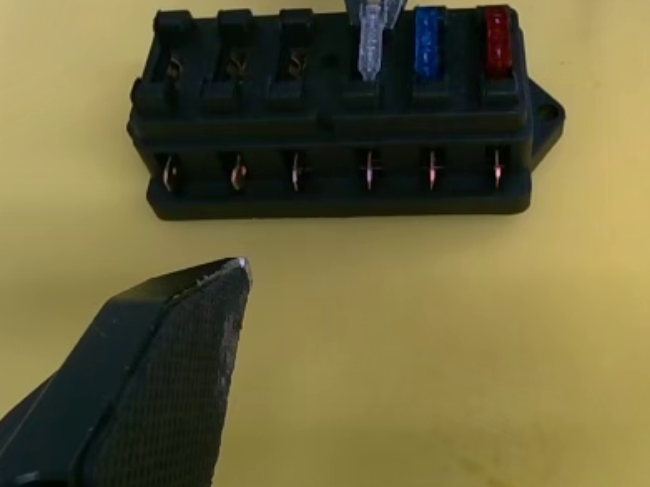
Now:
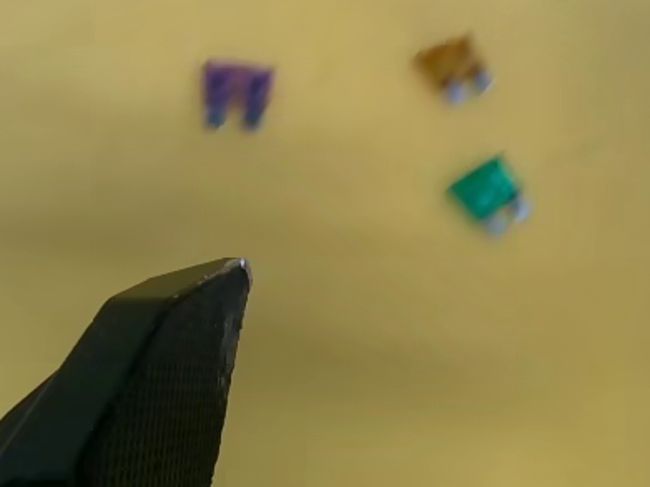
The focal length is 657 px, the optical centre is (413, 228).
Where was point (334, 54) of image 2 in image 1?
out of view
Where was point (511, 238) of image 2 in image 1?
out of view
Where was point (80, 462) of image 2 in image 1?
on the gripper
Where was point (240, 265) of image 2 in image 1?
on the gripper
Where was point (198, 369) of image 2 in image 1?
on the gripper
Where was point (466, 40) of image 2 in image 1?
out of view
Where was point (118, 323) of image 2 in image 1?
on the gripper
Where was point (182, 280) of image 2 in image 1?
on the gripper
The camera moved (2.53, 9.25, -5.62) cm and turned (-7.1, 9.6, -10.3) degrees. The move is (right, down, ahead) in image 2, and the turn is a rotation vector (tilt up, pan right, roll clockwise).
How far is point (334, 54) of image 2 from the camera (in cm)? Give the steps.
In image 1: out of view, so can't triangulate
Depth by eye ~ 18.7 cm
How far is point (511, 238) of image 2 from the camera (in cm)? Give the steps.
In image 1: out of view, so can't triangulate
Depth by eye ~ 17.2 cm
